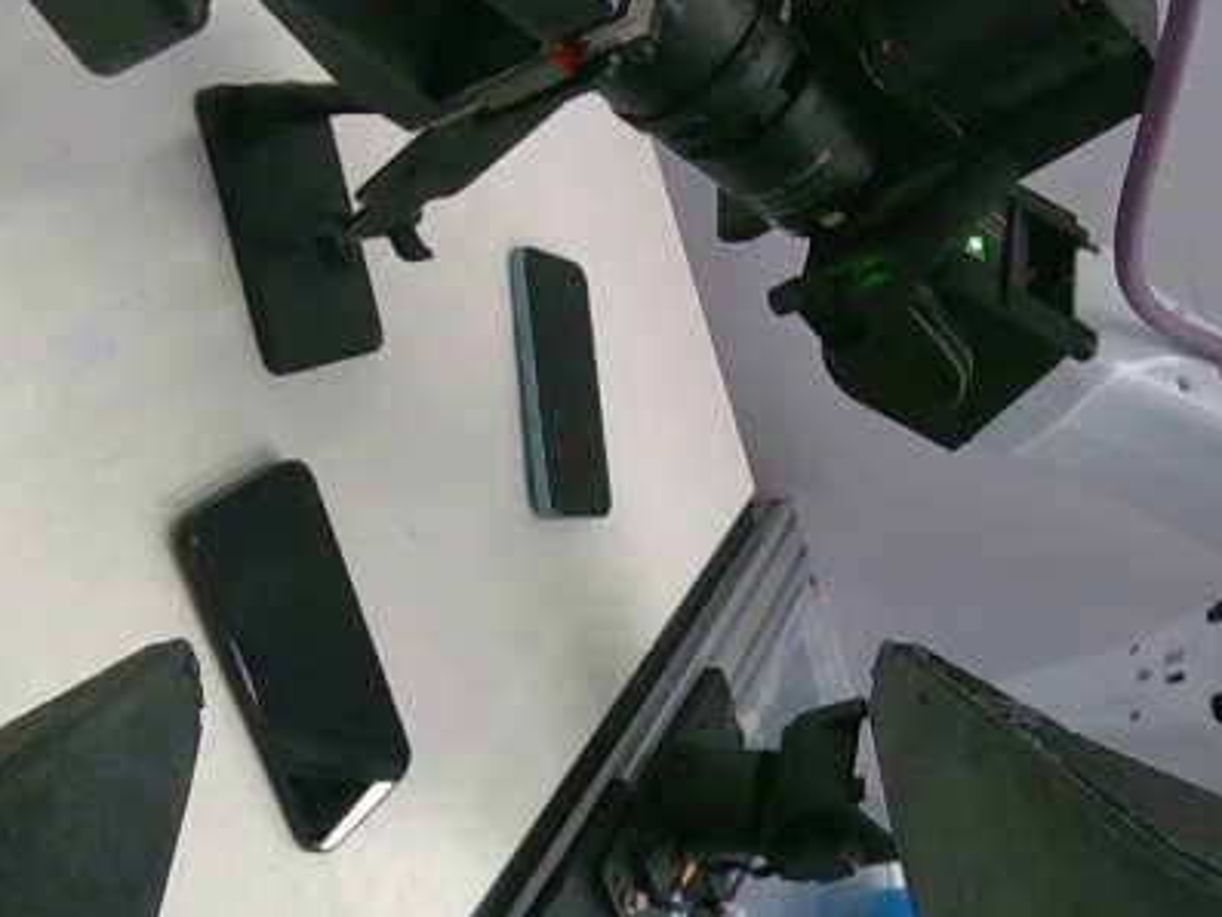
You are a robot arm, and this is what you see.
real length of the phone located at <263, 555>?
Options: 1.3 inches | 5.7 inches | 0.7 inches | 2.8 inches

5.7 inches

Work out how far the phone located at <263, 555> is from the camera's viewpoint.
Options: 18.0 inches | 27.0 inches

18.0 inches

